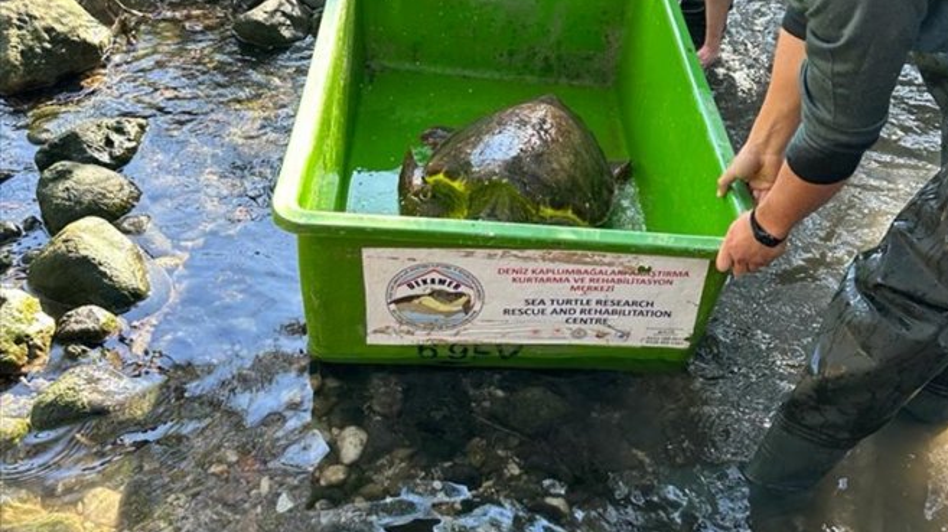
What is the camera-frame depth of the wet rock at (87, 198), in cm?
281.2
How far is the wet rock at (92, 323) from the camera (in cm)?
244.9
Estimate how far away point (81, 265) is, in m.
2.549
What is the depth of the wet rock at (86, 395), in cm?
229.7
